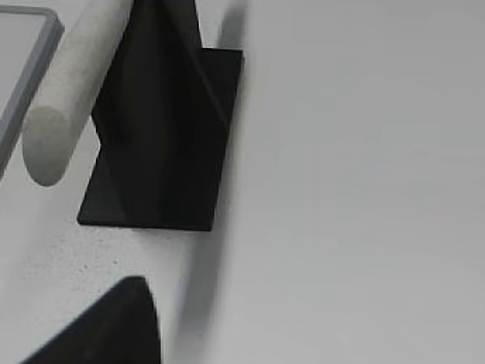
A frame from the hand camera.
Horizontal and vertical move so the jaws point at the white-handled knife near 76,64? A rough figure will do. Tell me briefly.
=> 10 cm left and 0 cm up in the tool frame.
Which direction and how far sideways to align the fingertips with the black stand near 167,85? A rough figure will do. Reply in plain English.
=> 9 cm left to line up with the black stand near 167,85.
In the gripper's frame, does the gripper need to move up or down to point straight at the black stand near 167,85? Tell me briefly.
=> It's down in the gripper's frame.
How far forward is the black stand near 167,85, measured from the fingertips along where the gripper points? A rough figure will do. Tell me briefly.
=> 29 cm ahead.
